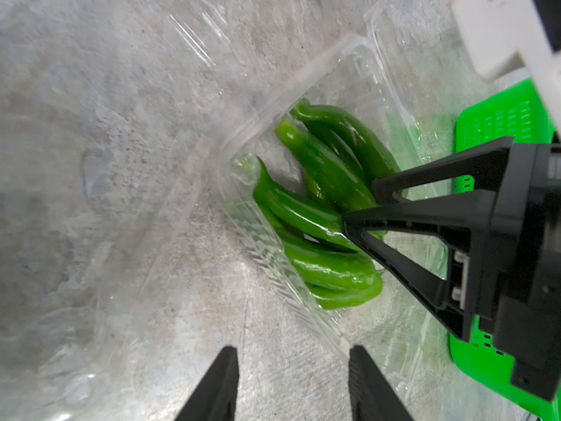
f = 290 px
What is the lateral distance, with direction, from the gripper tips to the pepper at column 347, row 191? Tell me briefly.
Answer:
3.4 cm right.
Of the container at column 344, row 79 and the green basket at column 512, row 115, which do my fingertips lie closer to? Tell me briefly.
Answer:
The container is nearest.
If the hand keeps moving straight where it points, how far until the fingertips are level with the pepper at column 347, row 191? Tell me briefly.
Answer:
10.2 cm or so.
